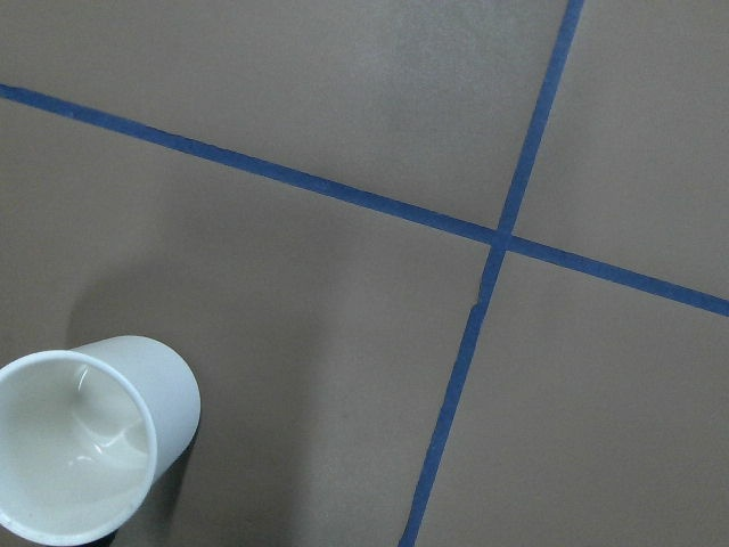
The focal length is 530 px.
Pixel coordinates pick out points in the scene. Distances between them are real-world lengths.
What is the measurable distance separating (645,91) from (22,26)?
403 mm

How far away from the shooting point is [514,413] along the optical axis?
0.342 metres

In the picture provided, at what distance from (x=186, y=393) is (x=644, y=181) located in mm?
317

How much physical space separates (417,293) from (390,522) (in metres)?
0.151

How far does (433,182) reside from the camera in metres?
0.339

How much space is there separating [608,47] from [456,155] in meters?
0.119

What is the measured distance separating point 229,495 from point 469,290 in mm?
206

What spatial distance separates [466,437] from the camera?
0.343 meters

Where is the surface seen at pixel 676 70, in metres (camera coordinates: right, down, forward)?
(0.199, -0.129, 0.336)

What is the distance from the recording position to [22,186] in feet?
1.118

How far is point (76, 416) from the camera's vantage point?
13.24 inches

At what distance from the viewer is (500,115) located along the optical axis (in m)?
0.338

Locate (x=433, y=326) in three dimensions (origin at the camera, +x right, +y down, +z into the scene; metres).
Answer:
(0.044, 0.035, 0.341)

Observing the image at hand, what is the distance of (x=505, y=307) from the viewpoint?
34.1cm

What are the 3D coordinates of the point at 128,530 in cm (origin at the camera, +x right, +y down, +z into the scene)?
(-15.7, 17.1, 34.7)

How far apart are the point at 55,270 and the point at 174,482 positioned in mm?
159

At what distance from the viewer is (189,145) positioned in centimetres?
33.9

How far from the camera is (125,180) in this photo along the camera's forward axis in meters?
0.340
